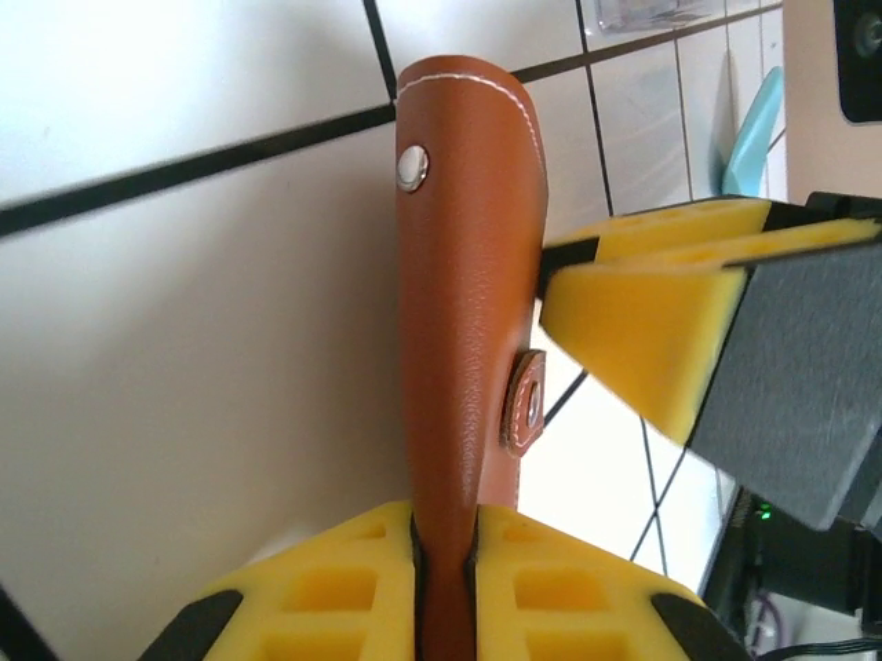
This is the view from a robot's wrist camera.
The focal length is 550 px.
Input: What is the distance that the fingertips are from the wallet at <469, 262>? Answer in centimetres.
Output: 4.8 cm in a straight line.
